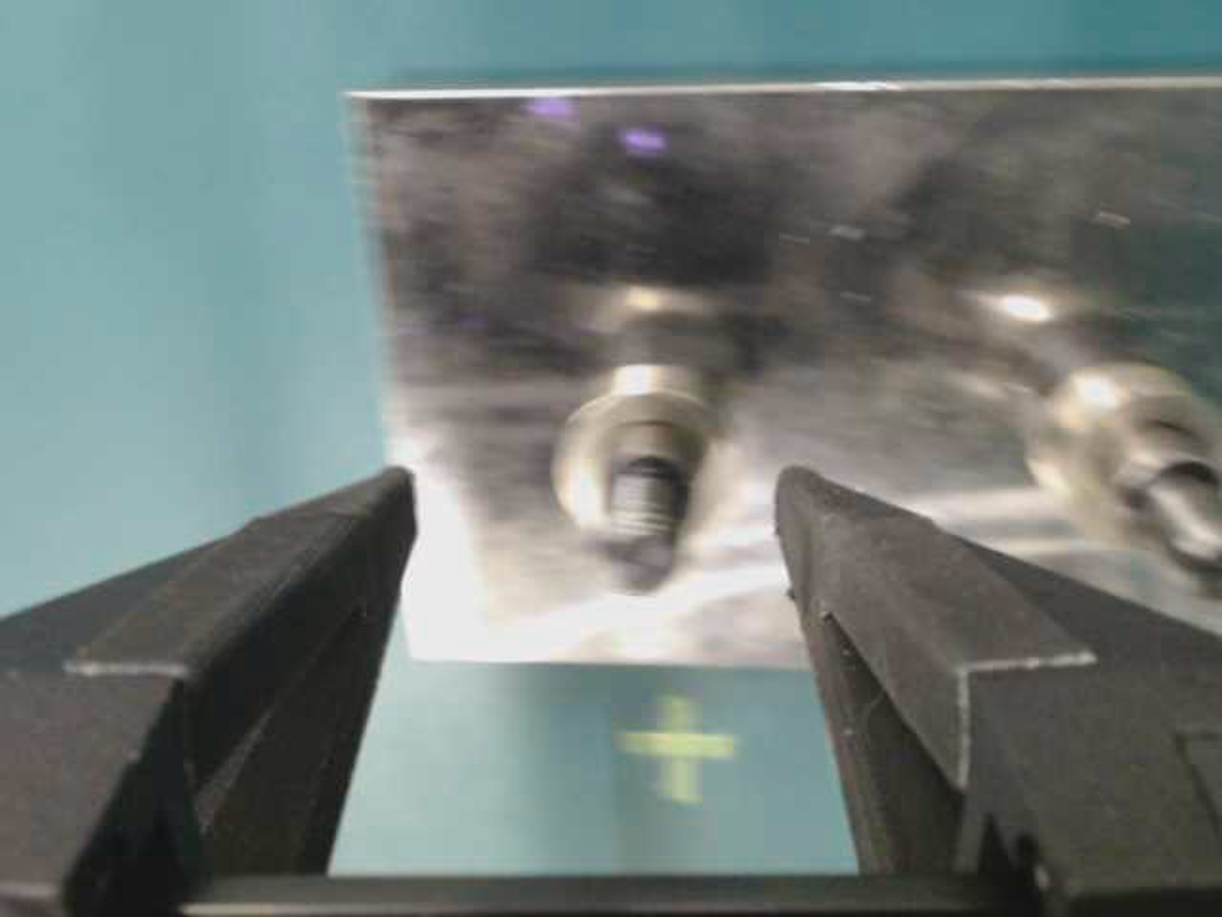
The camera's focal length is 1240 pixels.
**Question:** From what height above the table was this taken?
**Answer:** ~212 mm

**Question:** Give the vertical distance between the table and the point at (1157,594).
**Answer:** ~24 mm

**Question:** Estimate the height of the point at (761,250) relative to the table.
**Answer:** ~22 mm

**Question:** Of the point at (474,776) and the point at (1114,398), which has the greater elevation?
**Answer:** the point at (1114,398)

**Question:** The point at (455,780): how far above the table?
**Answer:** ~0 mm

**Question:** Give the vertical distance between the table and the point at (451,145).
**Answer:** ~22 mm

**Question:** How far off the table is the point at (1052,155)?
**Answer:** ~21 mm

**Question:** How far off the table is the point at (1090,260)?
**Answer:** ~22 mm

